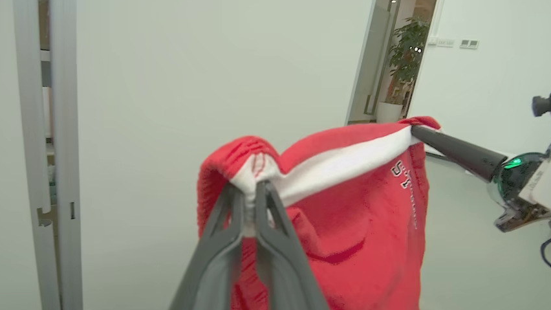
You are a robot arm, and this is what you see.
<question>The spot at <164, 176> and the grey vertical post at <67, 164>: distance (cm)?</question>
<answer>roughly 20.5 cm</answer>
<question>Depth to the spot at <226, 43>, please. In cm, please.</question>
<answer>roughly 71.9 cm</answer>
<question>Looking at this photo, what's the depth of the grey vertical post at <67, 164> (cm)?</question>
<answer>roughly 51.3 cm</answer>
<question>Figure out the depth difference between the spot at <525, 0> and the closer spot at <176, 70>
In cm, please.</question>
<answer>roughly 233.5 cm</answer>
